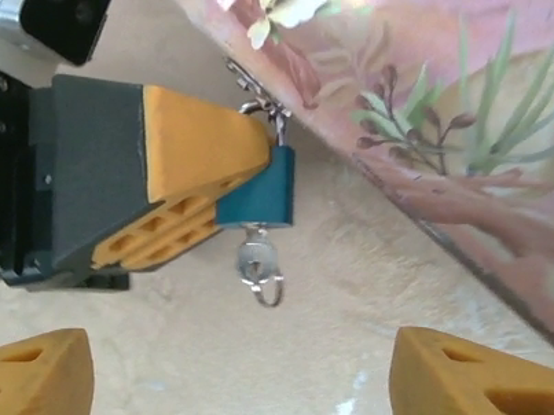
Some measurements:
What depth does the camera see the small silver key at column 259, row 265 at? A rough figure will do. Don't use digits. -> Sixteen centimetres
What depth does the camera see pixel column 10, row 228 at? A rough figure will do. Don't use digits. -> Sixteen centimetres
What depth does the camera see the tiny blue padlock at column 263, row 198 at? A rough figure will do. Don't use digits. -> Seventeen centimetres
What depth does the camera see pixel column 270, row 381 at? A rough figure will do. Don't use digits. -> Twenty-two centimetres
